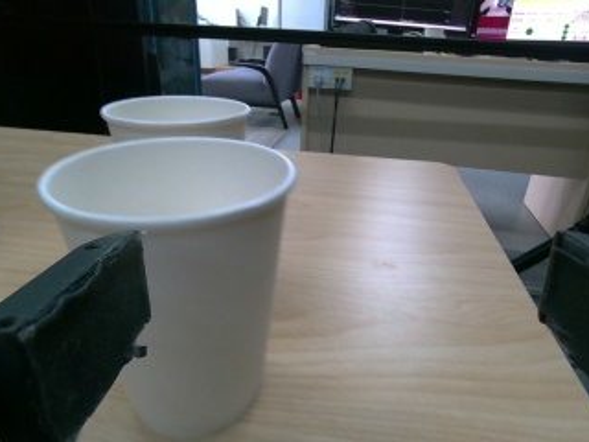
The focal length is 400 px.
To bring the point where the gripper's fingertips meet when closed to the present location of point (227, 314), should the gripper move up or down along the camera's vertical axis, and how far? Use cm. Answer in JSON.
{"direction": "down", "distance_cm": 2.6}

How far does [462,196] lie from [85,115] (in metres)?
1.465

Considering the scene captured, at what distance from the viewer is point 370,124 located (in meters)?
1.629

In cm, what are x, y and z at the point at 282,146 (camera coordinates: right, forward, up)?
(-8.5, 295.3, 54.8)

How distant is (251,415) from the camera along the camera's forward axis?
0.180 meters

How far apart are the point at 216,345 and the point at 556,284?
4.37 inches

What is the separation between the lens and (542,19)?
5.440 feet

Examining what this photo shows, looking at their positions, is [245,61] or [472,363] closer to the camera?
[472,363]

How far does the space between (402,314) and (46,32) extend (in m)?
1.578

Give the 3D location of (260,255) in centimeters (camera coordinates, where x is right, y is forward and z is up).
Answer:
(-1.2, 14.0, -1.2)

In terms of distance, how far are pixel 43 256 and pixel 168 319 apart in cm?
21.3

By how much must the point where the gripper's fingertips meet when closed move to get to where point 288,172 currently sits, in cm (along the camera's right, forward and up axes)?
(-1.5, 4.0, 2.5)

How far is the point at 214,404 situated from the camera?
0.163 metres

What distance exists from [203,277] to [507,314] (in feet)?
0.689

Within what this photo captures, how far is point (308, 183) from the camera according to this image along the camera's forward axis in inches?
17.83

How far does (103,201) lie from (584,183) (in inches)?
73.72

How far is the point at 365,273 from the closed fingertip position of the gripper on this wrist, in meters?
0.183

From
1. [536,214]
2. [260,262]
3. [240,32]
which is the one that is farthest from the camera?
[536,214]

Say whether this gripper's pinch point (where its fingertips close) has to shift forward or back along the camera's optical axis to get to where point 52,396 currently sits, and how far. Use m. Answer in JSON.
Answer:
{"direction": "back", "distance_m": 0.056}

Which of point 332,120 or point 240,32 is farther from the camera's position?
point 332,120

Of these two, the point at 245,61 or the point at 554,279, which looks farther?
the point at 245,61

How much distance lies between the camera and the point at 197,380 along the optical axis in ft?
0.501

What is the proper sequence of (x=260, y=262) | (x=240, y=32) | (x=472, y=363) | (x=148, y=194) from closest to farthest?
(x=260, y=262)
(x=148, y=194)
(x=472, y=363)
(x=240, y=32)

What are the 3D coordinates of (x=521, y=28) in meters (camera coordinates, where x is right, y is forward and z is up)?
(0.997, 1.703, 0.843)

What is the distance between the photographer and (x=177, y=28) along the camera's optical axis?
1.228 m

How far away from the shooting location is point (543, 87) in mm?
1441

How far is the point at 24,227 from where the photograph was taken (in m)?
0.337
